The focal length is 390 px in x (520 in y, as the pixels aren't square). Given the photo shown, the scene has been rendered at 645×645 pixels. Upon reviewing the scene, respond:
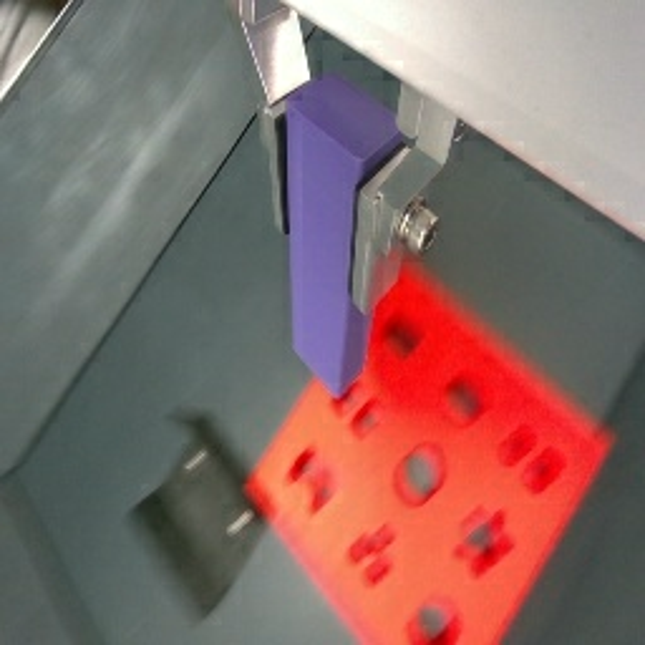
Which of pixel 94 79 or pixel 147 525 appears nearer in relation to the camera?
pixel 147 525

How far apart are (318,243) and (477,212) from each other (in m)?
0.368

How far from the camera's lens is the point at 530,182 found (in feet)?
1.480

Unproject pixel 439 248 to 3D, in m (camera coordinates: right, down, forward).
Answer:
(0.145, -0.065, 0.458)

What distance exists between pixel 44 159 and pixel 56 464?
0.928 feet

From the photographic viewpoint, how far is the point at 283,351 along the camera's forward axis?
1.536 feet

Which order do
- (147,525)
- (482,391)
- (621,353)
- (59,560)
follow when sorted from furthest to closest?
1. (59,560)
2. (147,525)
3. (621,353)
4. (482,391)

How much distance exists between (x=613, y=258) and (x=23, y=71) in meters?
0.673

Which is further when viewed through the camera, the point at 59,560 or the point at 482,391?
the point at 59,560

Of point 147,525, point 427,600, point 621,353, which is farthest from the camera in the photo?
point 147,525

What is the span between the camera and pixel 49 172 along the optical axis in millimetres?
469

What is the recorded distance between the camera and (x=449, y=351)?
38.1cm

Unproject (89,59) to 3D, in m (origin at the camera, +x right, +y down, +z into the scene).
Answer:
(-0.271, -0.237, 0.467)

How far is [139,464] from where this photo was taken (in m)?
0.471

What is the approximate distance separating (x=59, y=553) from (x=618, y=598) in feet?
1.870

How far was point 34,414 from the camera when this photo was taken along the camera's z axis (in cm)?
50.2

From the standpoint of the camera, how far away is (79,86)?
467 millimetres

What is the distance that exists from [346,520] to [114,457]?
299 mm

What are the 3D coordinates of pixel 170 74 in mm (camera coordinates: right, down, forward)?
(-186, -238, 499)

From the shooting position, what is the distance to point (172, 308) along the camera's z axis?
510 millimetres

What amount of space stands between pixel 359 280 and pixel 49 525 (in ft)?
1.712

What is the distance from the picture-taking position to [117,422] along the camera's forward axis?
19.30 inches
